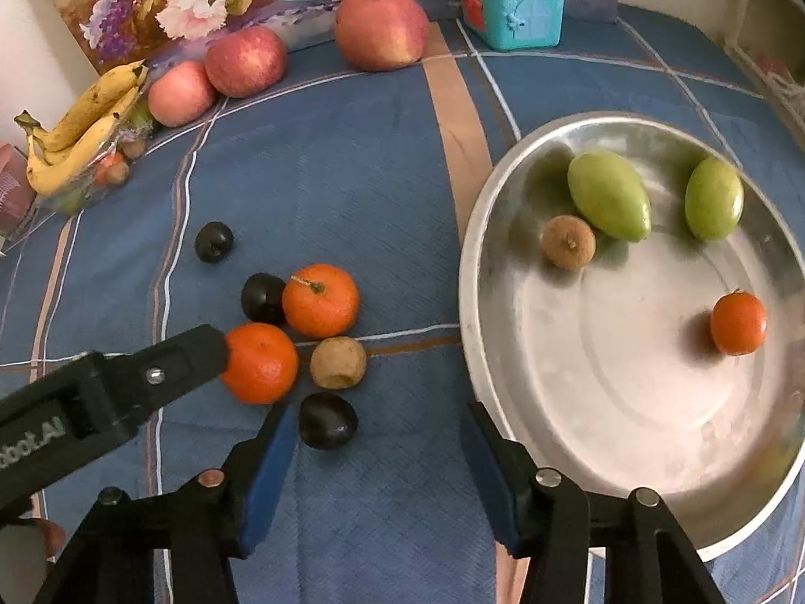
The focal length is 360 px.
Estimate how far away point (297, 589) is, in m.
0.135
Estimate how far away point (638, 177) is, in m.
0.126
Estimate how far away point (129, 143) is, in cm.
25.3
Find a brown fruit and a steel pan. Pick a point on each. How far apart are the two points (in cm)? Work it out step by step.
Brown fruit: pixel (338, 362), depth ~ 14.9 cm
Steel pan: pixel (493, 245), depth ~ 14.4 cm
Offset in the image plane ~ 8.3 cm
Depth offset = 14.9 - 14.4 = 0.5 cm
Distance = sqrt(offset in the image plane**2 + depth offset**2) = sqrt(8.3**2 + 0.5**2) = 8.3 cm
